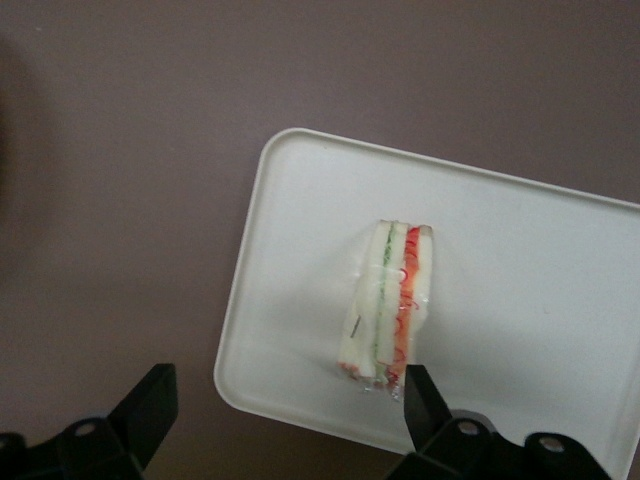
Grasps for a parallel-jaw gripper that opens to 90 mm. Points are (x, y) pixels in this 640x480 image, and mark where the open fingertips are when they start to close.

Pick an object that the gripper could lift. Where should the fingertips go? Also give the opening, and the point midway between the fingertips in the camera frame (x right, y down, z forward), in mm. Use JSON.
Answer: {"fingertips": [[350, 289], [437, 315]], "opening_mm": 70, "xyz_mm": [56, 44, 302]}

